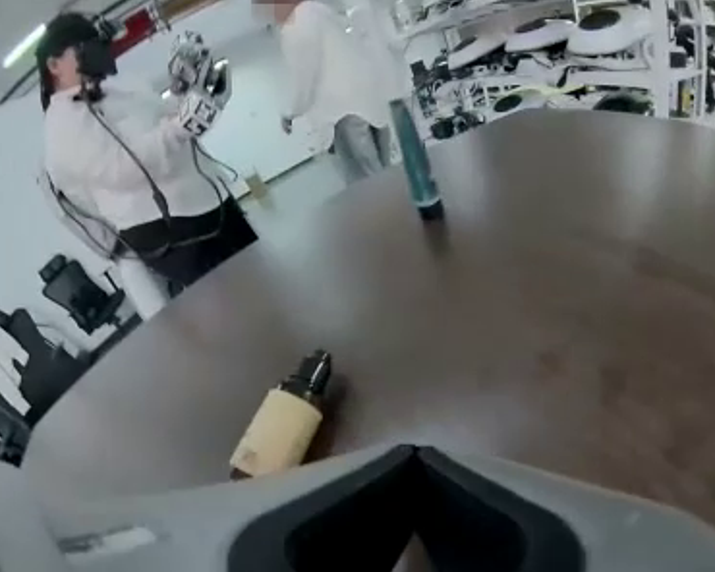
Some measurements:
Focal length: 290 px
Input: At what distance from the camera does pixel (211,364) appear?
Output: ~23.9 centimetres
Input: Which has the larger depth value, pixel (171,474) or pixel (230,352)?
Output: pixel (230,352)
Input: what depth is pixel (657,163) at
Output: ~18.7 centimetres
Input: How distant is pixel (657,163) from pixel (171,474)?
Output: ~48.9 centimetres
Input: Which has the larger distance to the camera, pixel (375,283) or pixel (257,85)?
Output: pixel (257,85)
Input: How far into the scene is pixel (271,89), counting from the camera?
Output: ~457.0 centimetres
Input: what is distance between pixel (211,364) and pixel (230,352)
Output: ~2.2 centimetres
